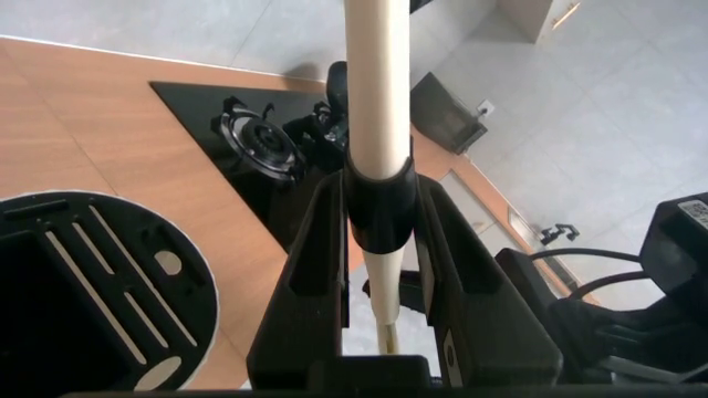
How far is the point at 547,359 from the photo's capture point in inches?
2.35

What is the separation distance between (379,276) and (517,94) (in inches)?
67.31

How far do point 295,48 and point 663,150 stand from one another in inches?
59.35

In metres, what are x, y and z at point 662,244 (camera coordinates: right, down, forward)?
(0.162, 0.023, 0.183)

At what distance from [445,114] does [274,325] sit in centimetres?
146.8

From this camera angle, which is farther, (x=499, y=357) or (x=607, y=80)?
(x=607, y=80)

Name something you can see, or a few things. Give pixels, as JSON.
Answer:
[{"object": "handle", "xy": [376, 100]}]

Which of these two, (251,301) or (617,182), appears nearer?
(251,301)

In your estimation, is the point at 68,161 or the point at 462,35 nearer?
the point at 68,161

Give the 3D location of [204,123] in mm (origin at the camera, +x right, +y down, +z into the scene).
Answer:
(-260, -138, 631)

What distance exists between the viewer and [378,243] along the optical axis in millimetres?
107

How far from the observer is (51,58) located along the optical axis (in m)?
0.498

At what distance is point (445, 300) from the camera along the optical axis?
0.076m

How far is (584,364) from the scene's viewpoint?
152 mm

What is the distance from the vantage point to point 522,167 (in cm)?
164.1

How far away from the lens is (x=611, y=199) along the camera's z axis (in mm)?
1532

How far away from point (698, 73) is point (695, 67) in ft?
0.080

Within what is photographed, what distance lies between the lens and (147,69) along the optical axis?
0.635m
